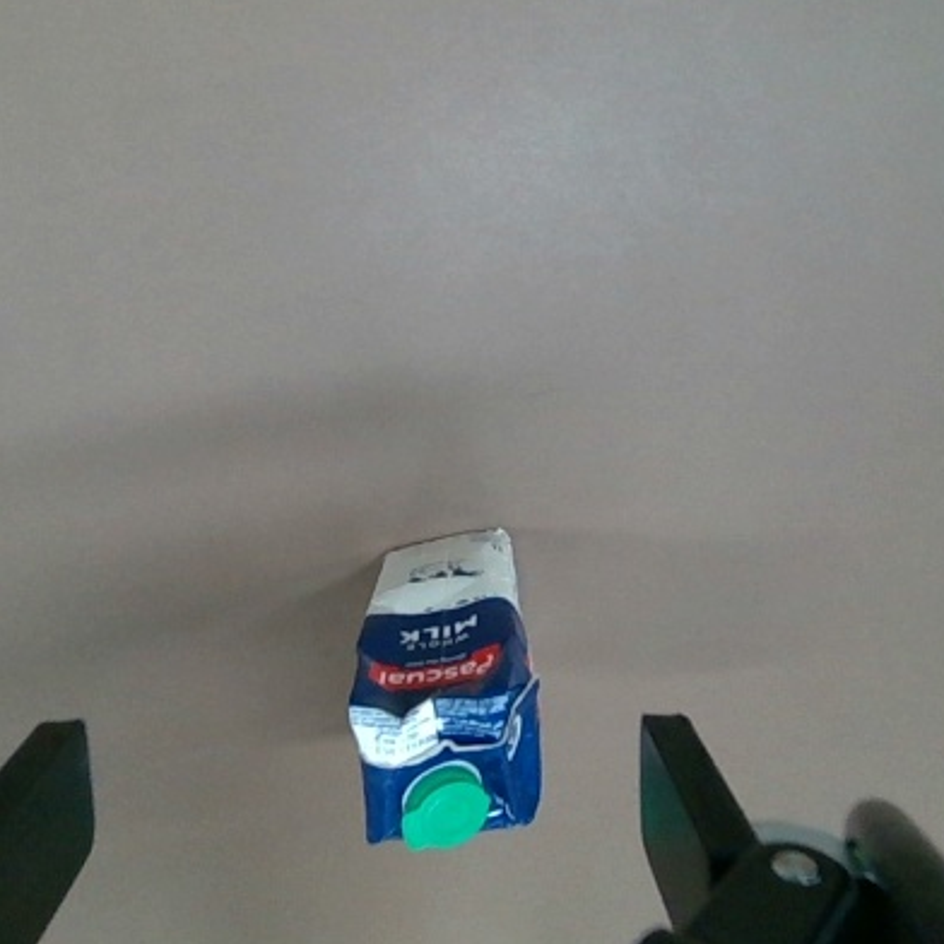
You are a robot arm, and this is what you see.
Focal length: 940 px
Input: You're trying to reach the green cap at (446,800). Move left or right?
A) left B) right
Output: B
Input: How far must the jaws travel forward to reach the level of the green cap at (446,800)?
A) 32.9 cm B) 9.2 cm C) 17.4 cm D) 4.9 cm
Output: C
